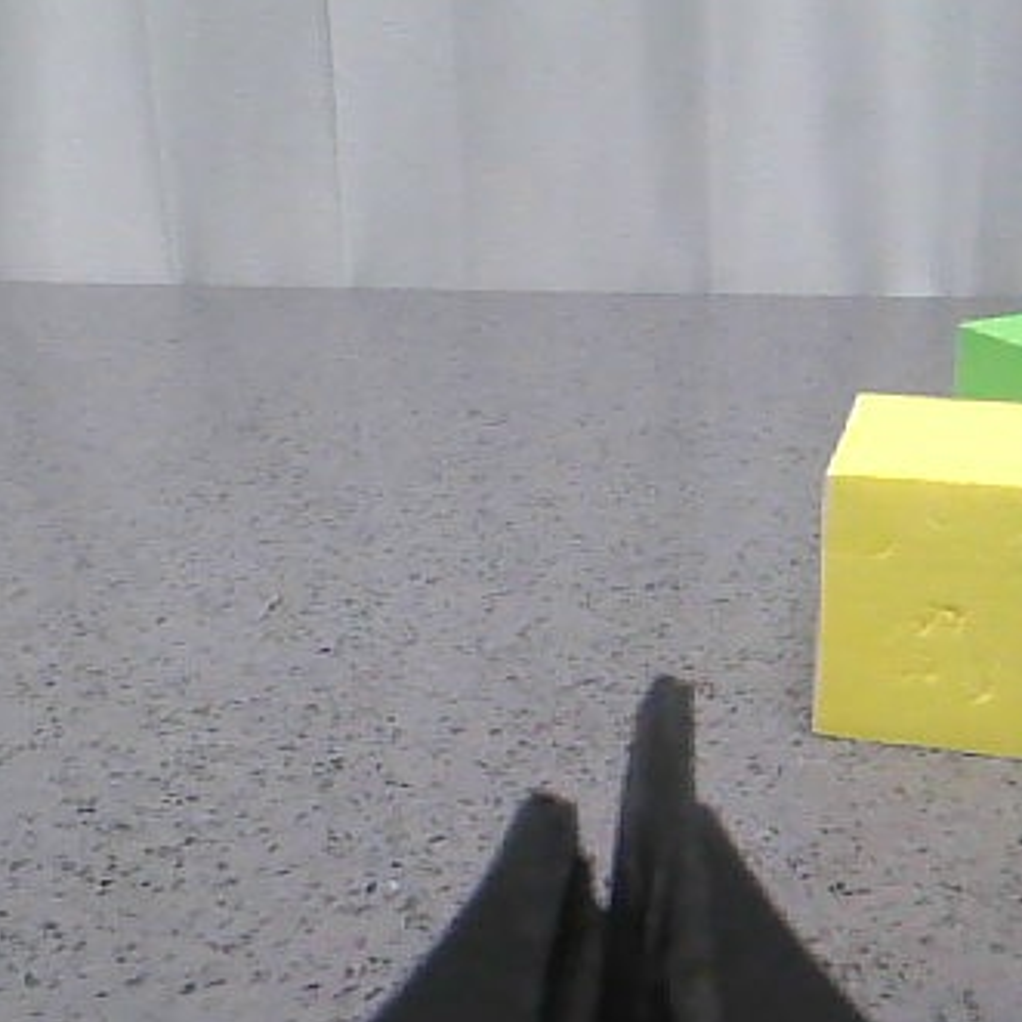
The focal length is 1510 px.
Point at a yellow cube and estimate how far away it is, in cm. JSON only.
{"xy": [977, 517], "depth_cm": 30.5}
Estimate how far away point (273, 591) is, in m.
0.411
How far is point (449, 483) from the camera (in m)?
0.494
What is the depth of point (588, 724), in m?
0.339
